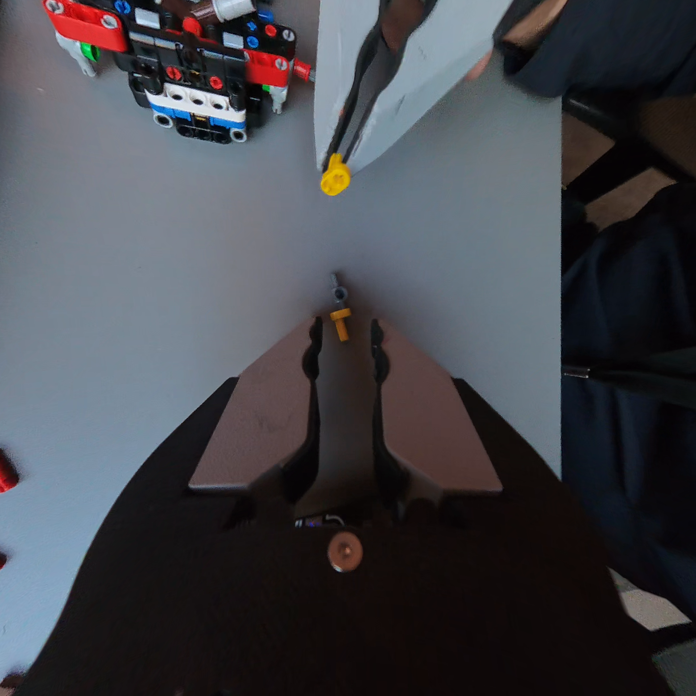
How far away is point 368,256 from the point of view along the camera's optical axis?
0.551 feet

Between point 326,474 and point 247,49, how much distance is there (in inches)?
7.95

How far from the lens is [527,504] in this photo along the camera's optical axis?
2.39 inches

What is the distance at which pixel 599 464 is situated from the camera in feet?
0.730

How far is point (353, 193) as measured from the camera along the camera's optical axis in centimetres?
16.8

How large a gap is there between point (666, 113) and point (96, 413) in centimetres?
56.4

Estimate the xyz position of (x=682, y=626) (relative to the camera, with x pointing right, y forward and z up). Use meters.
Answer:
(0.287, 0.251, -0.240)

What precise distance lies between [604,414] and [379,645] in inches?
10.18

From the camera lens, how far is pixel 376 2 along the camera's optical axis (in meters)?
0.090

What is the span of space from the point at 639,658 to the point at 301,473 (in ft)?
0.206

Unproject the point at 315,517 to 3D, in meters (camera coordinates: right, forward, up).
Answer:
(-0.016, 0.141, -0.082)

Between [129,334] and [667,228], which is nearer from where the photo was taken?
[129,334]

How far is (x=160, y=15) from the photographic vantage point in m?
0.119

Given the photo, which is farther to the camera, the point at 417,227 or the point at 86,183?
the point at 417,227

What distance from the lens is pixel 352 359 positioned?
160mm

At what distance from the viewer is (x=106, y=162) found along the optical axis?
0.429 feet

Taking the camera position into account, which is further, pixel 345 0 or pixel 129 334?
pixel 129 334
